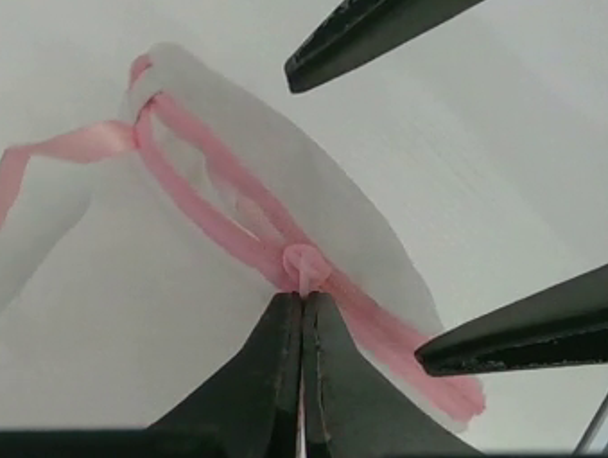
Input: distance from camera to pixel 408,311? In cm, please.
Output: That's 38.7 cm.
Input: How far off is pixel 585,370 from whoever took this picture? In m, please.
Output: I'd say 0.426 m.
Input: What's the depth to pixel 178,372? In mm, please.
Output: That's 350 mm.
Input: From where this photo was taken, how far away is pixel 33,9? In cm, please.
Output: Roughly 38.1 cm from the viewpoint.
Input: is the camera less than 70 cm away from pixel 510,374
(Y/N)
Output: Y
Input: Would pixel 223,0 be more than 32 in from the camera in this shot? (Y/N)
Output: N
